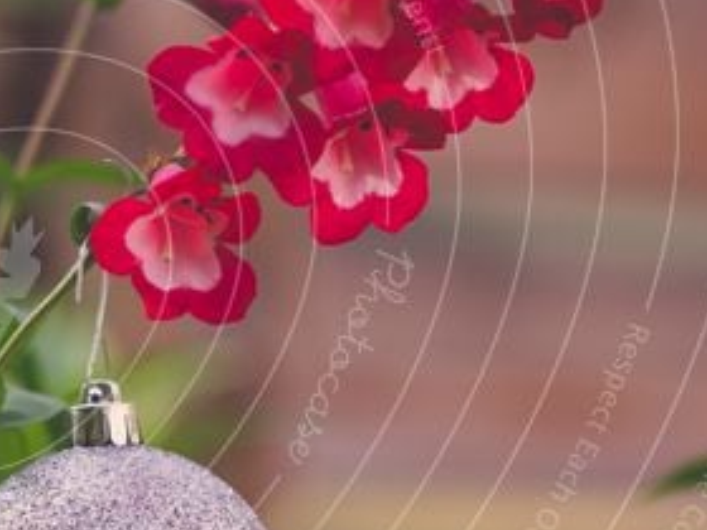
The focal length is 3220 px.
Q1. How far away from the viewer does the pink flower at column 180, row 246 sit, in cm?
A1. About 53.9 cm.

Q2. Give me the range from the camera to the spot at pixel column 122, row 233. [cm]
A2. That's 53.6 cm.

Q3. Camera distance of the flower cluster at column 342, row 76, in cm?
A3. That's 52.9 cm.

Q4. what's the real distance the pink flower at column 180, row 246 to the flower cluster at column 342, row 76
[cm]
A4. Roughly 3.9 cm in a straight line.

Q5. How far off is the spot at pixel column 460, row 94 from whoever took this picture, in cm?
A5. The depth is 53.3 cm.

Q6. Tell me the distance from the camera to the spot at pixel column 238, row 132. [cm]
A6. Depth: 52.8 cm.

